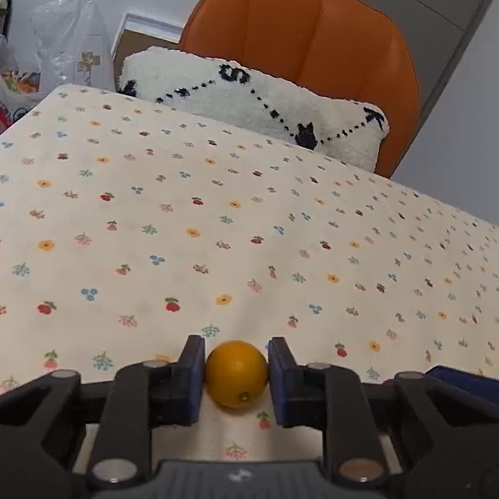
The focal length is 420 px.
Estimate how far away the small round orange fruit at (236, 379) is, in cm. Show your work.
Physical size ≈ 2.6 cm
Endpoints: (236, 340), (236, 408)
Size in the image = 408 − 340 = 68 px
Depth = focal length × physical size / size in the image = 420 × 2.6 / 68 = 16.1 cm
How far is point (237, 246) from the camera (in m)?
0.235
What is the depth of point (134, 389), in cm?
9.1
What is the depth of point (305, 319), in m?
0.211
